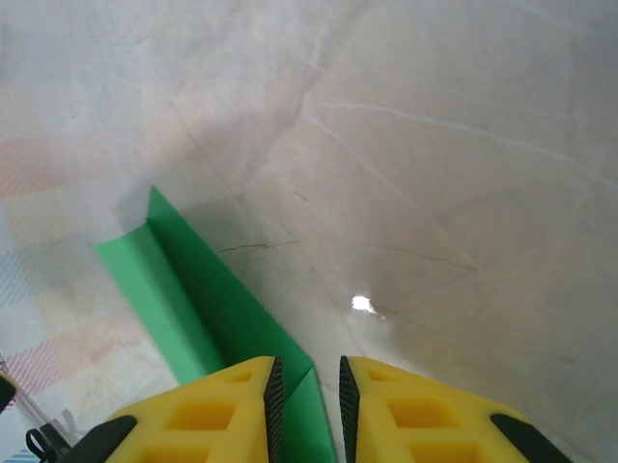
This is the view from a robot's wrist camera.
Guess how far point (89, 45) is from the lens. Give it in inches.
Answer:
5.9 in
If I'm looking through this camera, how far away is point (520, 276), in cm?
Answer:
7.3 cm
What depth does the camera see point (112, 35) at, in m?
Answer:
0.138 m
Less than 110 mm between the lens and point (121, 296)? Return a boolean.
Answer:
False
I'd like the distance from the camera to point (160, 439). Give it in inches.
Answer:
2.2 in
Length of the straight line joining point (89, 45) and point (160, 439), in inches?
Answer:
6.1 in
